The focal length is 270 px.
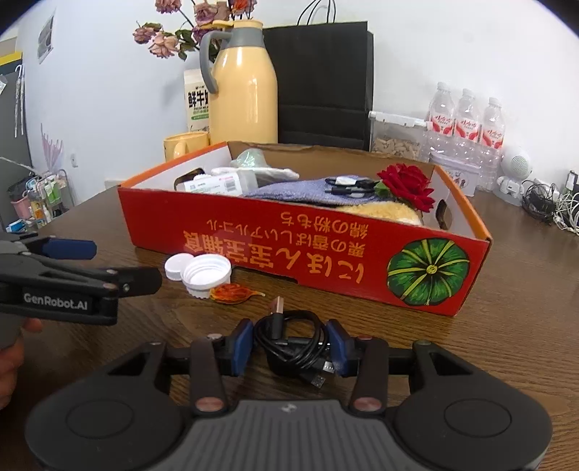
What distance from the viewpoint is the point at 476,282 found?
0.220m

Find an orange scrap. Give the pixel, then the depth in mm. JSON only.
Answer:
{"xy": [231, 292], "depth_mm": 193}

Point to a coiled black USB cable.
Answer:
(278, 321)

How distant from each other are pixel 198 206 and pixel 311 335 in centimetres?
12.9

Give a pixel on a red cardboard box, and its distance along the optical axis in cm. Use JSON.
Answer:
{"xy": [290, 235], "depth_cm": 19.0}

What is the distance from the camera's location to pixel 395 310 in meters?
0.193

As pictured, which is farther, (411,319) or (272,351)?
(411,319)

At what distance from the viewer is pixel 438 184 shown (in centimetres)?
29.3

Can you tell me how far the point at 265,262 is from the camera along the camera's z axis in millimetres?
212

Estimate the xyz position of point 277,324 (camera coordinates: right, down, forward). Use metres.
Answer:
(-0.007, 0.033, 0.141)

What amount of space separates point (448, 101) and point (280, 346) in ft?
2.024

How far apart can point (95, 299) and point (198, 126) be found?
58.6cm

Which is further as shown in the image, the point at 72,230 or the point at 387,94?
the point at 387,94

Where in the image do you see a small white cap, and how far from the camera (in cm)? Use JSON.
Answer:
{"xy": [177, 266], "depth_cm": 22.0}

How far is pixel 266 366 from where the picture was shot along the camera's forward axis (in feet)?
0.486

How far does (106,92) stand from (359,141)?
44.77 inches

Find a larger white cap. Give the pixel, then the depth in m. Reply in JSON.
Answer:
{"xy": [206, 275], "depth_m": 0.202}

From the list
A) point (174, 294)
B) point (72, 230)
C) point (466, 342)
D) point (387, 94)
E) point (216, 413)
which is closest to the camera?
point (216, 413)

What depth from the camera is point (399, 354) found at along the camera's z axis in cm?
8.7

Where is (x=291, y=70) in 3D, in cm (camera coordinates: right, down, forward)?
(0.2, -41.7, 48.3)

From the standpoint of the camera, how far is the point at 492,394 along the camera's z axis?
49 millimetres

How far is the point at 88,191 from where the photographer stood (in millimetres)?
1222
